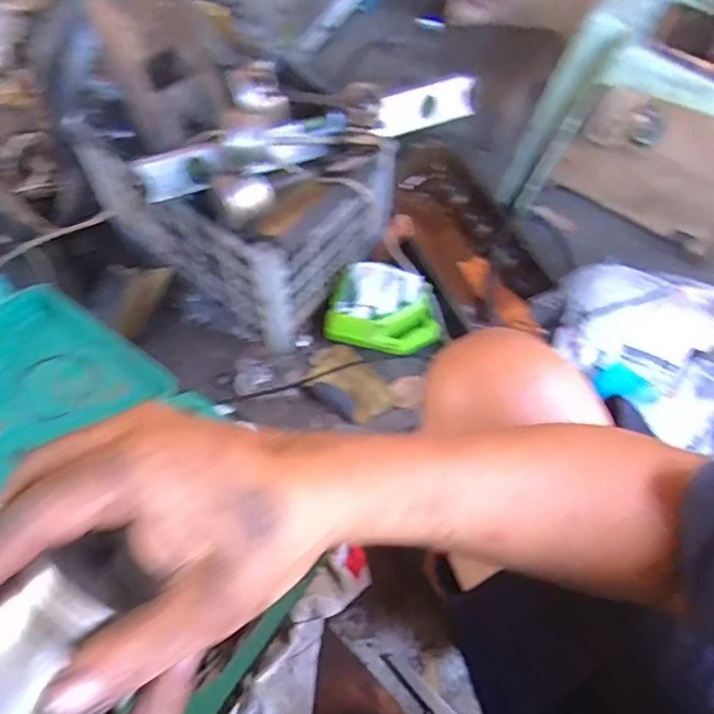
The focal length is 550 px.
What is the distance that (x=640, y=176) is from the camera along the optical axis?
1.234 m

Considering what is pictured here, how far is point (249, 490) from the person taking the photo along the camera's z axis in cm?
19.6

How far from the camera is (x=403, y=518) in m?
0.230

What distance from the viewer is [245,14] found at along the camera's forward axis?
0.822 m

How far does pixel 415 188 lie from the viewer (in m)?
1.096

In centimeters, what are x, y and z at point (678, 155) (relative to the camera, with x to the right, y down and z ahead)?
(65.5, -41.0, 111.5)

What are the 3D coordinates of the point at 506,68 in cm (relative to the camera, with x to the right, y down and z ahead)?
(28.2, -54.5, 103.2)

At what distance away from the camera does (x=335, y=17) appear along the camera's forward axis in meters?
1.144

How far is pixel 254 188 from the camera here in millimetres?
681

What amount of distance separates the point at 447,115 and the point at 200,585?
77.1 centimetres

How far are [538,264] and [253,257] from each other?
486mm

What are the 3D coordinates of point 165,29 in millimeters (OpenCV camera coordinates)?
(-259, -444, 741)

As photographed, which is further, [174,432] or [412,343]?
[412,343]

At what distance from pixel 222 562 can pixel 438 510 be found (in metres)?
0.093

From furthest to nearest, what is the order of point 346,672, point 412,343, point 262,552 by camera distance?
point 412,343 > point 346,672 > point 262,552

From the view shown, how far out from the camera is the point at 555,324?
884 mm

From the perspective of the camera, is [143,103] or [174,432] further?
[143,103]

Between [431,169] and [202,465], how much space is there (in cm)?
100.6

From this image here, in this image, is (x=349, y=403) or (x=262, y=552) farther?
(x=349, y=403)

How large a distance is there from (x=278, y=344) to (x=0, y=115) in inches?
31.35

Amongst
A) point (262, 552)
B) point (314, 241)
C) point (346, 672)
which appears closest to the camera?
point (262, 552)

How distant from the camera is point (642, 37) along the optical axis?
0.690 meters

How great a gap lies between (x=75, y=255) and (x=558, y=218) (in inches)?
36.19
